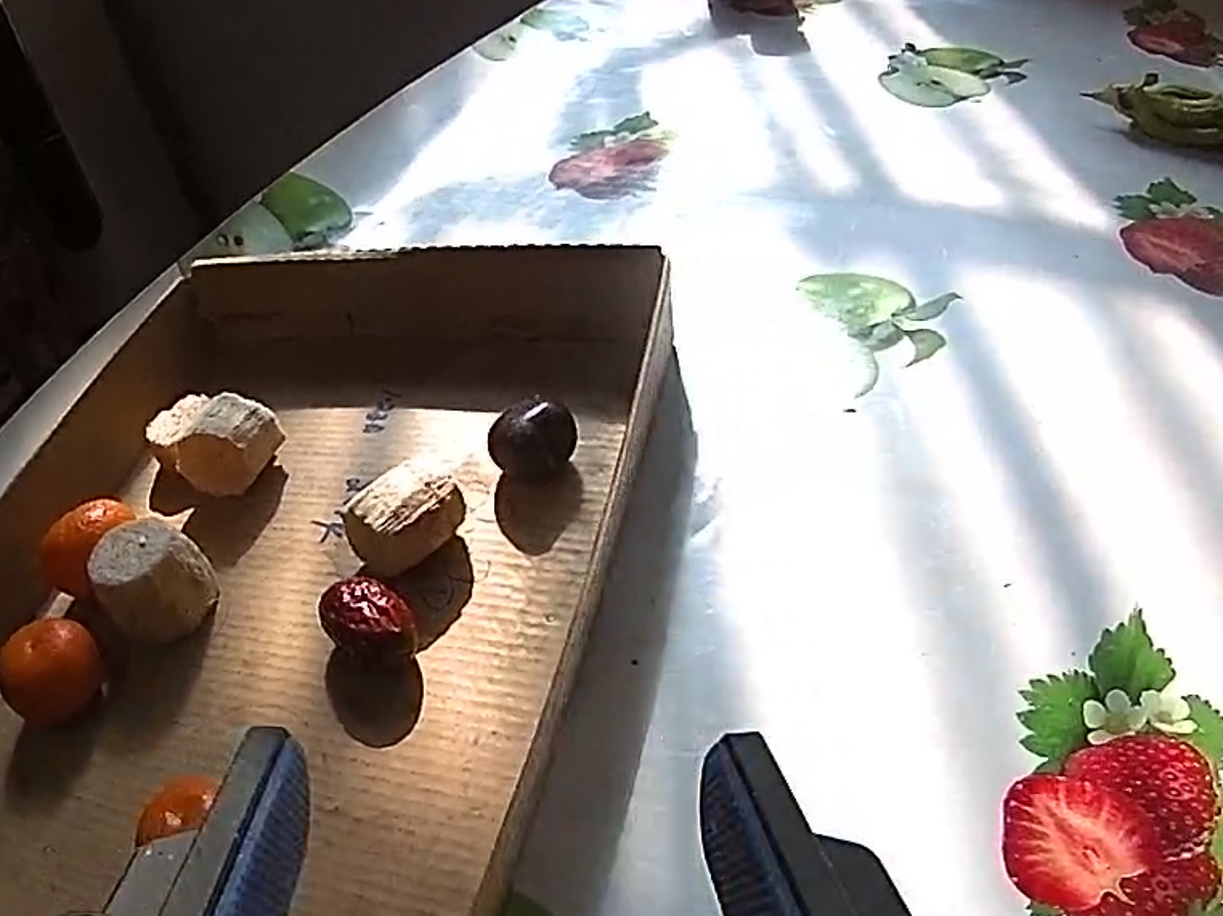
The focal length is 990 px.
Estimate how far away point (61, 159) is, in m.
1.714
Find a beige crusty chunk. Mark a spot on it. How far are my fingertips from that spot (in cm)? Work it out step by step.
Where the fingertips would meet: pixel (507, 768), depth ≈ 12.9 cm
Beige crusty chunk: pixel (153, 579), depth ≈ 27.3 cm
Ahead = object depth − fingertip depth = 27.3 − 12.9 = 14.4 cm
Right of the fingertips ≈ -10.1 cm
Down from the fingertips ≈ -1.2 cm
Distance = √(ahead² + right² + down²) = √(14.4² + (-10.1)² + (-1.2)²) = 17.6 cm
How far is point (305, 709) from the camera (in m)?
0.260
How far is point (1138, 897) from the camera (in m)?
0.170
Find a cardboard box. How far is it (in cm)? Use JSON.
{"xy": [384, 355], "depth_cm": 36.8}
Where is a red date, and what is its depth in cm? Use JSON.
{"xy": [366, 616], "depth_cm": 25.4}
